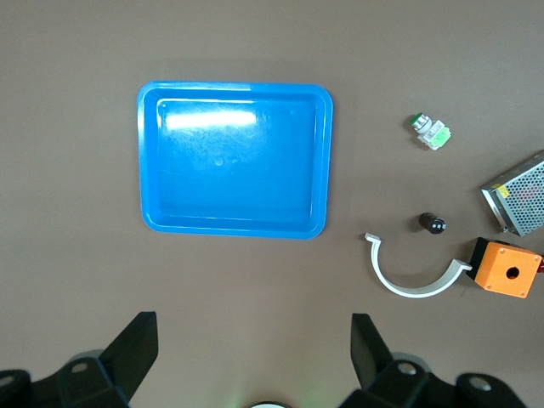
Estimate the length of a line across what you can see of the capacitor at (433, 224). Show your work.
Actual size ≈ 4.7 cm
Opposite edges: (419, 217), (443, 229)
Size in the image = √((443 - 419)² + (229 - 217)²) = 27 px
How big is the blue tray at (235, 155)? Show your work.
Actual size ≈ 33.1 cm
Opposite edges: (140, 158), (329, 162)
Size in the image = √((329 - 140)² + (162 - 158)²) = 189 px
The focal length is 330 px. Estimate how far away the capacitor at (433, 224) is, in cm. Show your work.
Depth = focal length · actual size / size in the image = 330 · 4.7 / 27 = 57.4 cm
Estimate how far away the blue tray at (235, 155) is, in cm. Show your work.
Depth = focal length · actual size / size in the image = 330 · 33.1 / 189 = 57.8 cm
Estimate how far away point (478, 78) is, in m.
0.546
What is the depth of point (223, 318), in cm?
65.9
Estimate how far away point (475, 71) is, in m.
0.544
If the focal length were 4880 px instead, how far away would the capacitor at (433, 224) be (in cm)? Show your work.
Depth = focal length · actual size / size in the image = 4880 · 4.7 / 27 = 849.5 cm
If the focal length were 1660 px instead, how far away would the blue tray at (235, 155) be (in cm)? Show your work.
Depth = focal length · actual size / size in the image = 1660 · 33.1 / 189 = 290.7 cm
